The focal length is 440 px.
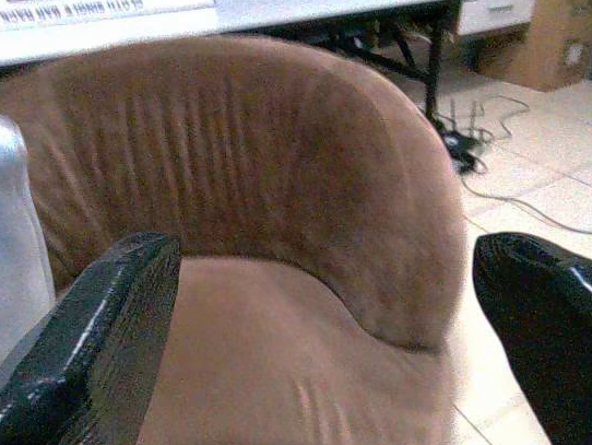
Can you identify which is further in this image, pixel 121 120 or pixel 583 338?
pixel 121 120

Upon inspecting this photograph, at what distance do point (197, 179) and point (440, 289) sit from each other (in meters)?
0.434

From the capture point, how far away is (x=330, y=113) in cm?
67.3

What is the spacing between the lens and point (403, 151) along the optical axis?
0.592 meters

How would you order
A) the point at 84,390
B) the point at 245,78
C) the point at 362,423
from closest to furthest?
the point at 84,390 < the point at 362,423 < the point at 245,78

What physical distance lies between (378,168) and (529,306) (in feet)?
1.721

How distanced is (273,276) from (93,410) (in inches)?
28.14

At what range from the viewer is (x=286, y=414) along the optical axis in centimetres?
53.8

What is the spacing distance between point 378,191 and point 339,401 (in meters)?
0.270

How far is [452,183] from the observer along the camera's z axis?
57.5 centimetres

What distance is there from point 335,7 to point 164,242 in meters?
1.093

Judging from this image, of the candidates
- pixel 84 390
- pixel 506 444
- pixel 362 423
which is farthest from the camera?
pixel 506 444

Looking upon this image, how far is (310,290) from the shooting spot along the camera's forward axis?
74.4 centimetres

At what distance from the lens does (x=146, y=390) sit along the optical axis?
8.1 centimetres

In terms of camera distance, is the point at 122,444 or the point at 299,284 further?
the point at 299,284

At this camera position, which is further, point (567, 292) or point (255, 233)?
point (255, 233)

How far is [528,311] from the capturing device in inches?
3.32

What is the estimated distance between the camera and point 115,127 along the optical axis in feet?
2.442

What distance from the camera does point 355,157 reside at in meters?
0.628

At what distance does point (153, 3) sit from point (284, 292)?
0.870 m

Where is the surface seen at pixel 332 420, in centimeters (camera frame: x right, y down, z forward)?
(4.3, 23.6, 53.9)

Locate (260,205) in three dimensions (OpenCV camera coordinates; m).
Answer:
(-0.062, -0.030, 0.759)

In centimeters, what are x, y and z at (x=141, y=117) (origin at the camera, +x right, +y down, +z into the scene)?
(-26.4, -17.8, 74.8)
